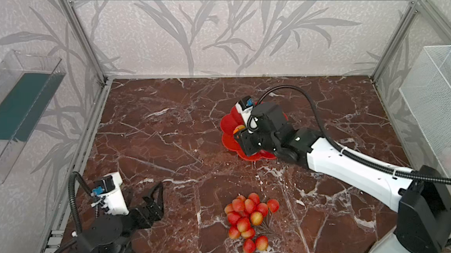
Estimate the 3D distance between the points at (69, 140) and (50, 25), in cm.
40.3
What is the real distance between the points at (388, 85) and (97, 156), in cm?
118.1
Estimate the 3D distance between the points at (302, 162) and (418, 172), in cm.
20.6
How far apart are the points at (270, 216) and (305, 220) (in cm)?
10.6
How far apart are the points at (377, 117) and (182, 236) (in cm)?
83.3
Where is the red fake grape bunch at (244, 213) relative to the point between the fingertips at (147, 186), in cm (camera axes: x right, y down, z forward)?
24.9, 11.3, 11.6
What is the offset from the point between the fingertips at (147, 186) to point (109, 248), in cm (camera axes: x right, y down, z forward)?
-0.9, 5.0, -20.6
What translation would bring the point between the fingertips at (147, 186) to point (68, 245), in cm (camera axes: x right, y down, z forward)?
-8.8, 5.0, -19.5
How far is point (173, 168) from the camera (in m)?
0.966
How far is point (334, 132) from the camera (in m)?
1.071
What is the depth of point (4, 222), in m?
0.739
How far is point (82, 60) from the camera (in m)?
1.133
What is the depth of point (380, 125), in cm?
109.0
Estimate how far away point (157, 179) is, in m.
0.944
